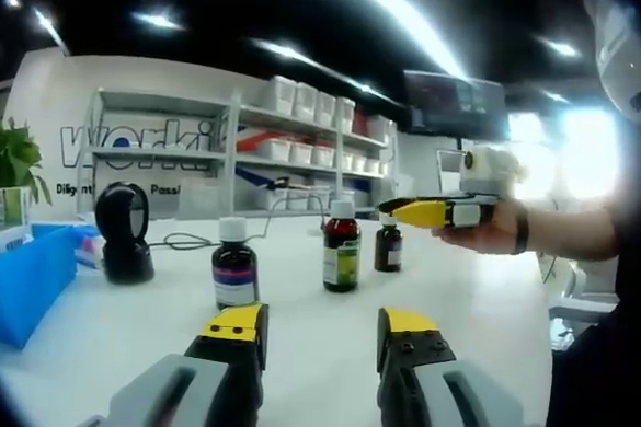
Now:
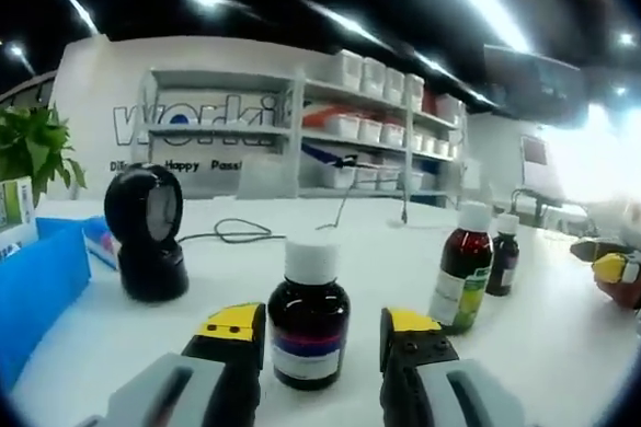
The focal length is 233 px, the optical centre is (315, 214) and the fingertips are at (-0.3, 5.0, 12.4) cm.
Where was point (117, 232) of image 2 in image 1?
[103, 232]
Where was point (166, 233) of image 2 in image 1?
[138, 233]
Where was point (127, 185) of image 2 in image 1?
[111, 198]
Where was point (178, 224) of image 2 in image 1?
[145, 228]
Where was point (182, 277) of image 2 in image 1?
[150, 269]
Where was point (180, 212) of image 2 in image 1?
[146, 220]
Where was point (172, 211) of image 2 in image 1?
[141, 219]
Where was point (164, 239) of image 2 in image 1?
[138, 236]
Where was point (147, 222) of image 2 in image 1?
[130, 223]
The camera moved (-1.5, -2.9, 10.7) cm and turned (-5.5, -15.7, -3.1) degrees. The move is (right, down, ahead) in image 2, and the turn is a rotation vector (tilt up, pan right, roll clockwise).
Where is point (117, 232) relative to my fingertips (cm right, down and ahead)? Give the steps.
In image 1: (103, 232)
Lens distortion: too large to triangulate
Depth ≈ 16.4 cm
Right of the camera ≈ -19.1 cm
Down from the camera ≈ 1.8 cm
Offset = (right, down, depth) − fingertips = (-19.1, 1.8, 16.4) − (-0.3, 5.0, 12.4) = (-18.8, -3.2, 4.0) cm
Is that point where the fingertips would close? no
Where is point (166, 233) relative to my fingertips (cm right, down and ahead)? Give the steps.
In image 1: (138, 233)
Lens distortion: too large to triangulate
Depth ≈ 19.8 cm
Right of the camera ≈ -14.9 cm
Down from the camera ≈ 2.0 cm
Offset = (right, down, depth) − fingertips = (-14.9, 2.0, 19.8) − (-0.3, 5.0, 12.4) = (-14.6, -3.0, 7.4) cm
Is that point where the fingertips would close? no
